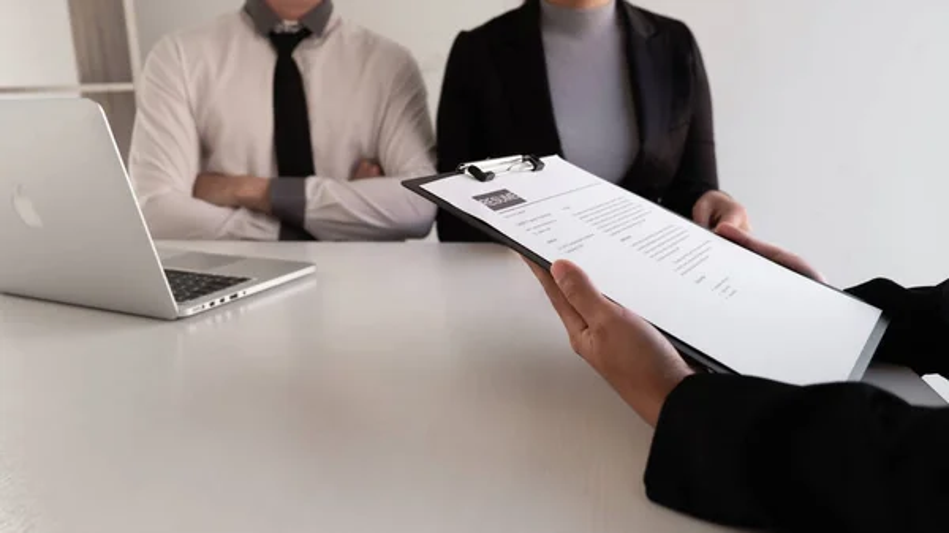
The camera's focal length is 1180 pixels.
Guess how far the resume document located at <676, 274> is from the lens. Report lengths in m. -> ~0.743 m
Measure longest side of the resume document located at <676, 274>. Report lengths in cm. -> ~30.5 cm
